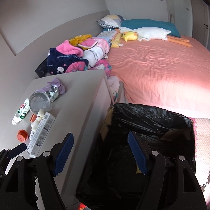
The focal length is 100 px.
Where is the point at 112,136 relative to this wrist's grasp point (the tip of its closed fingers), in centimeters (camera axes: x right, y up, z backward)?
(3.7, -9.8, -29.2)

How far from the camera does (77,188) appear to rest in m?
0.21

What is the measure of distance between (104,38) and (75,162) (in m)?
1.25

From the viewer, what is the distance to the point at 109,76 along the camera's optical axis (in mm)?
723

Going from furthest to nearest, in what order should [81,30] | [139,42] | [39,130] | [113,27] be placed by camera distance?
[113,27]
[139,42]
[81,30]
[39,130]

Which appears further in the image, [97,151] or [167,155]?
[167,155]

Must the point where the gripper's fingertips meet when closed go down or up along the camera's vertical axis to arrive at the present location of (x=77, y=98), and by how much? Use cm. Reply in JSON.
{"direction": "up", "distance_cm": 6.3}

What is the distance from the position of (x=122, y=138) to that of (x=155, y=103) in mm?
523

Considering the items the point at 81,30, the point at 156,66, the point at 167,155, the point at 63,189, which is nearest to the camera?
the point at 63,189

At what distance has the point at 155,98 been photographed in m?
0.75

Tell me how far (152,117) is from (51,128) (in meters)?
0.34

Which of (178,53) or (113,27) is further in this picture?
(113,27)

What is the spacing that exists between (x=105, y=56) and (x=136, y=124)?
28.75 inches

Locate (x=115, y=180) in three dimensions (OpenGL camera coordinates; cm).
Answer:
(5.2, -34.2, -35.6)

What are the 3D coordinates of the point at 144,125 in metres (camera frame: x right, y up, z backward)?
(0.162, -0.083, -0.383)

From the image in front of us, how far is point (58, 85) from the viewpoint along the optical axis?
1.082ft

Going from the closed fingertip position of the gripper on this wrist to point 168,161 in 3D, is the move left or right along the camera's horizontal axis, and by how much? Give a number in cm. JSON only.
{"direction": "right", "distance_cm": 6.0}

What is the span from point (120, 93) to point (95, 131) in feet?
1.41

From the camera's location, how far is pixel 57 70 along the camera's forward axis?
21.23 inches

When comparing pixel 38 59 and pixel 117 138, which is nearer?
pixel 117 138

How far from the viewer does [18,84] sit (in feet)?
1.33

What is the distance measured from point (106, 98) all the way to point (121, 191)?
434mm

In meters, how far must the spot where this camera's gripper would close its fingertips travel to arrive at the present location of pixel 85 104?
0.16

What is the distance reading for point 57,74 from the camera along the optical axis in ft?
1.80

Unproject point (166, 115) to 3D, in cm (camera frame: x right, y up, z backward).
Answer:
(21.3, -3.4, -29.4)

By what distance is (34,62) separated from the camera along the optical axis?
49.2cm

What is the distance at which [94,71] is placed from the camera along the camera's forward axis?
0.36m
